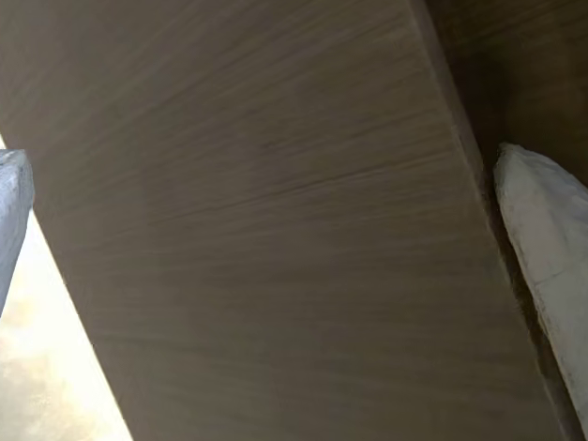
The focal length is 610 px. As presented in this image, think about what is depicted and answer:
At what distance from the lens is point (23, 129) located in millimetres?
227

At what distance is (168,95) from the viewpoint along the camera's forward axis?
163 mm

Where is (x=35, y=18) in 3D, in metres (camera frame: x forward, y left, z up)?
(0.194, 0.087, 0.068)

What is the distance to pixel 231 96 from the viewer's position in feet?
0.49

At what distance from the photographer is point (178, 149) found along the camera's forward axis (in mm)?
168

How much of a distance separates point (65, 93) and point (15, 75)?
0.115ft

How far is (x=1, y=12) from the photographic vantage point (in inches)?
8.15

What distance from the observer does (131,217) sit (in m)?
0.20

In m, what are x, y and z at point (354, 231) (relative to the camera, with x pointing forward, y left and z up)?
(0.143, -0.014, -0.002)

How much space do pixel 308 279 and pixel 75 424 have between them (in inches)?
13.64

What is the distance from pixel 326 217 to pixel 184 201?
0.05 m

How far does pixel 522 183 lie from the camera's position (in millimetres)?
110

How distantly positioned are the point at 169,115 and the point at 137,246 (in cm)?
5.5

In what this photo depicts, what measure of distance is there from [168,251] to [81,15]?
3.06 inches

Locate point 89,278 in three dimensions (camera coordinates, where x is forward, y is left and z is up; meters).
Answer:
(0.237, 0.082, -0.023)

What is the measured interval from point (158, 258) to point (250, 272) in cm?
4.1

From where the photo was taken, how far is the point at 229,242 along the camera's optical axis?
6.67 inches

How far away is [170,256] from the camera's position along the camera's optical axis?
0.19 m
